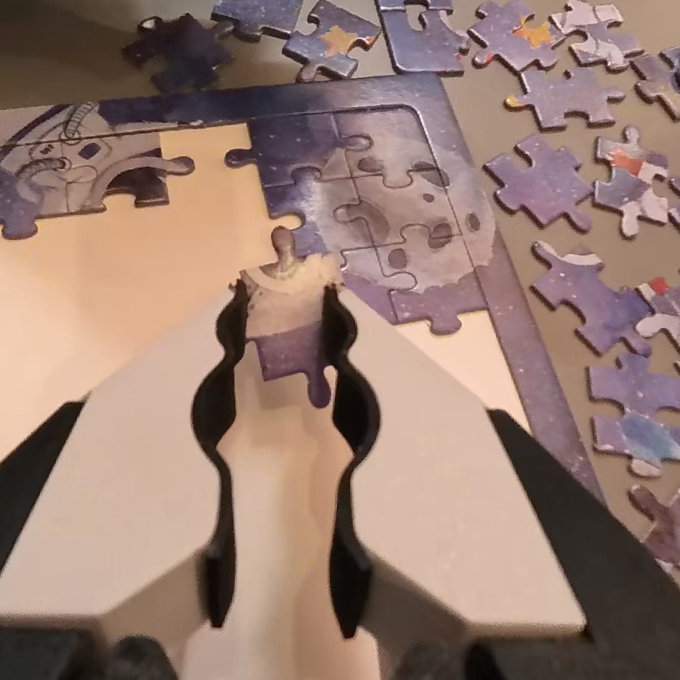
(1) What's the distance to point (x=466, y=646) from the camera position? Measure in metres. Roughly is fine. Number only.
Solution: 0.06
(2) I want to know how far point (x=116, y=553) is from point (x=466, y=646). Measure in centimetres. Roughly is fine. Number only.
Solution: 4
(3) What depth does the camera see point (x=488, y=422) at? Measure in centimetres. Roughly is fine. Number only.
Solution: 9
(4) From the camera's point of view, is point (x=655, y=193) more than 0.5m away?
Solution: no
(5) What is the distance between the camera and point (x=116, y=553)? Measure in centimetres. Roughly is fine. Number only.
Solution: 7
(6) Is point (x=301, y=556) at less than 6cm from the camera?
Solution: no
